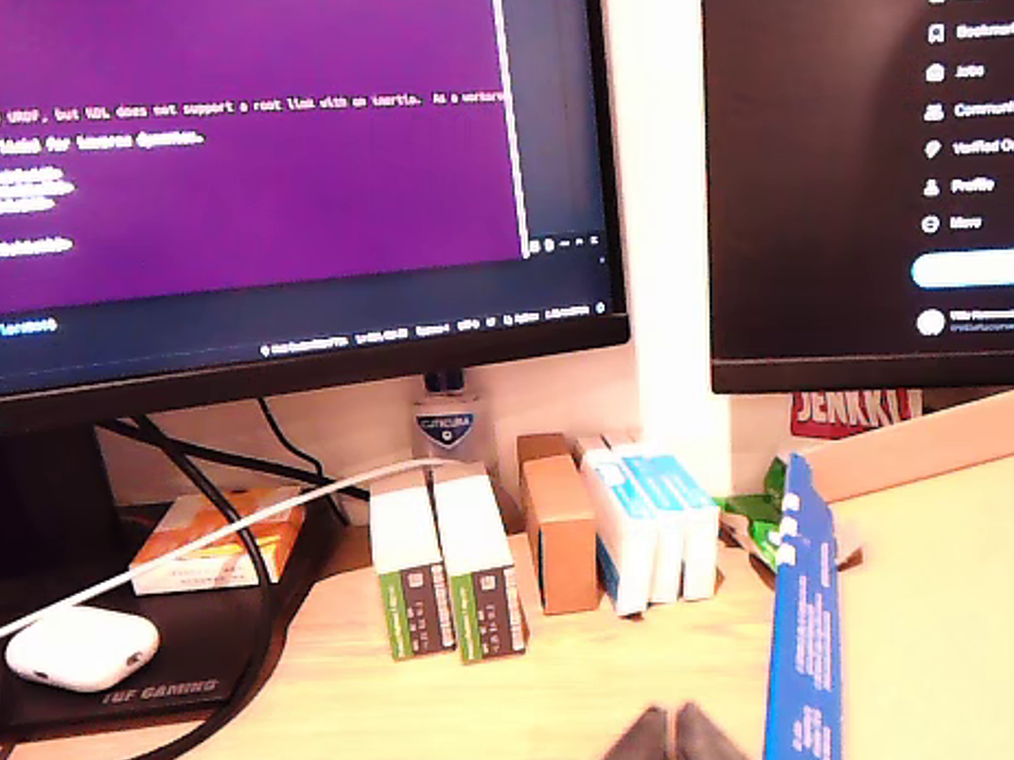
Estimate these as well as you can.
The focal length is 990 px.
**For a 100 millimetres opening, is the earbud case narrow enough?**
Yes

